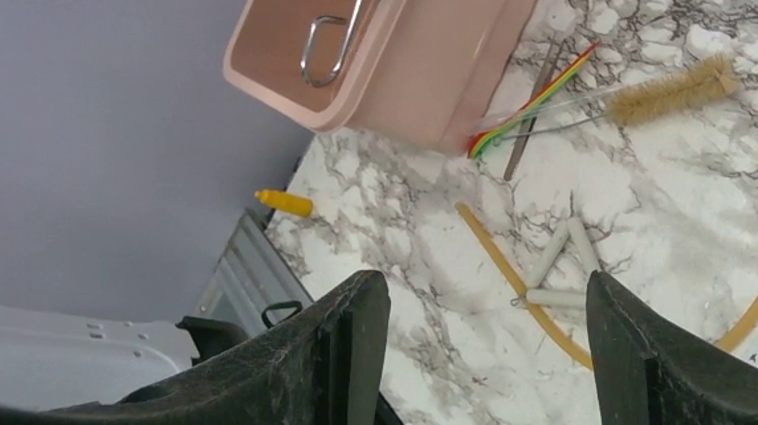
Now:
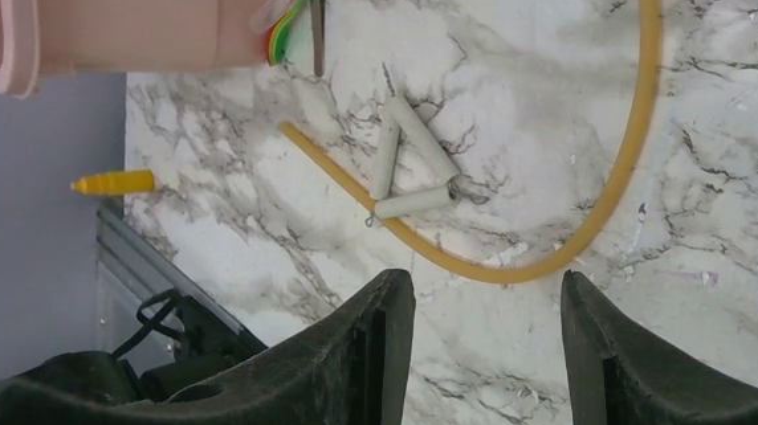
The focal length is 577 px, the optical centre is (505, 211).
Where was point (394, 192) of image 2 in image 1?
[543, 286]
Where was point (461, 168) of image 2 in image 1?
hidden
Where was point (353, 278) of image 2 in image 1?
[478, 342]
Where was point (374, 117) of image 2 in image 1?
[545, 225]
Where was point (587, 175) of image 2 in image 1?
[715, 320]
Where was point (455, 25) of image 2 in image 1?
[637, 182]
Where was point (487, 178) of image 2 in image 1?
hidden
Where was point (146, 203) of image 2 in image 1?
[295, 225]
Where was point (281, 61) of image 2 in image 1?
[476, 159]
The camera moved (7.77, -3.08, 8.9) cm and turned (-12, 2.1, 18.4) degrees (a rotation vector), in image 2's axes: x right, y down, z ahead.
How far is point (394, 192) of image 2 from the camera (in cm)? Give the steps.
In image 1: (543, 286)
Lens distortion: small
With the camera's turn undone = (543, 286) rotated by (12, -2.1, -18.4) degrees = (524, 154)
Parallax in x = 524 - 394 = 130 px
Pixels from centre = 524 - 505 = 19 px
Depth = (focal length * move right - pixels from centre * move ahead) / parallax = (577 * 7.77 - 19 * 8.9) / 130 = (4483.29 - 169.1) / 130 = 4314.19 / 130 = 33.2 cm
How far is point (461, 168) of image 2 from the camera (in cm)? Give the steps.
In image 1: hidden, so can't triangulate
Estimated depth ~ 29.9 cm
